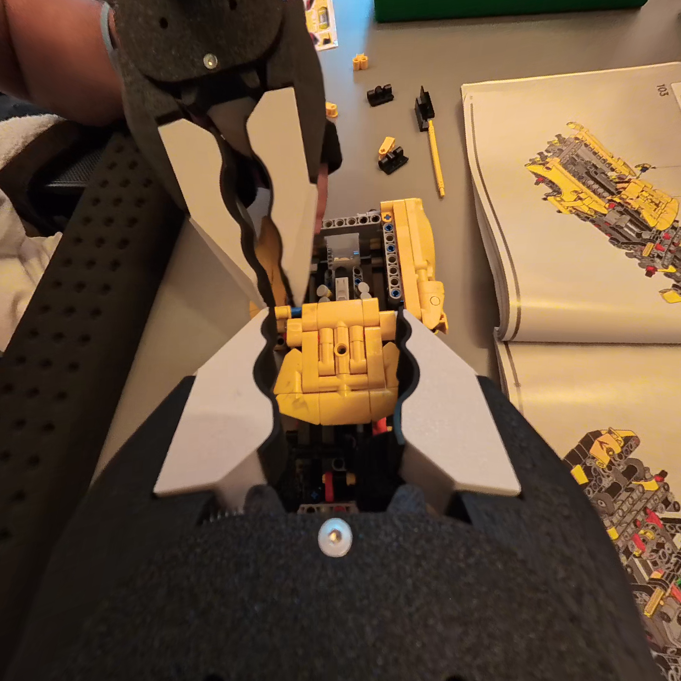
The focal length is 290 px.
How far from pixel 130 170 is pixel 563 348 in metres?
0.385

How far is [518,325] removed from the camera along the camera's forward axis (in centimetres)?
17.6

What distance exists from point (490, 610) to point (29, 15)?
44.8 centimetres

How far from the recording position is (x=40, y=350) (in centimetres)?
21.6

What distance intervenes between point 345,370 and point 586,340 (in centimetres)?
15.7

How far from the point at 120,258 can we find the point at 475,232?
0.953 ft

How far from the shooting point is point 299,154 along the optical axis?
5.30 inches

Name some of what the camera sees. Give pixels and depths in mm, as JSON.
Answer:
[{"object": "yellow axle", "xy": [436, 162], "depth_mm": 249}, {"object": "open instruction booklet", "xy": [571, 258], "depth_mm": 188}]

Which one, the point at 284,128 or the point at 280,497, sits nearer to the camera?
the point at 284,128

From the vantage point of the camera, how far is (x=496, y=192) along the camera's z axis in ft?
0.744

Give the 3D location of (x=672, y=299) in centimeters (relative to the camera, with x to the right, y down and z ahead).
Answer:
(19.6, -2.4, 16.9)

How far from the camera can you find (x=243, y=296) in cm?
23.5

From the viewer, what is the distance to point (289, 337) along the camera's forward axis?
14.6 centimetres

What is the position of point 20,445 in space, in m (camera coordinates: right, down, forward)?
(-0.218, 0.072, 0.194)

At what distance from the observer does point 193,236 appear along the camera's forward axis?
0.261 m

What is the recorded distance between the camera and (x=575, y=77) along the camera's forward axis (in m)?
0.265

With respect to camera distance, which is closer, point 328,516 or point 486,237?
point 328,516
